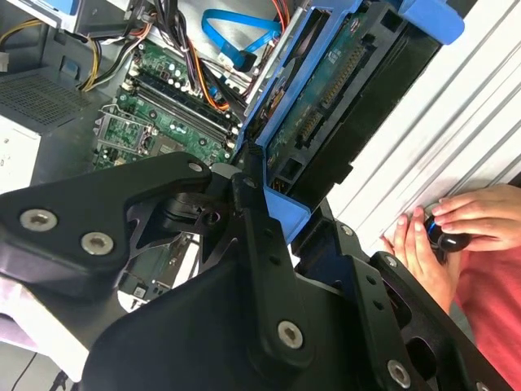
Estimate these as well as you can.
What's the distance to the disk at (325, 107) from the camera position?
roughly 12 cm
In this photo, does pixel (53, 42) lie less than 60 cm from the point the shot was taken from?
yep
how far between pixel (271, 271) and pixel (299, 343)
roughly 2 cm
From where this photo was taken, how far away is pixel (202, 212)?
roughly 11 cm
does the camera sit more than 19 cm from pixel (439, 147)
yep
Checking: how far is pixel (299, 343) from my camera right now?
roughly 7 cm
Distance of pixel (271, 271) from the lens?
roughly 8 cm
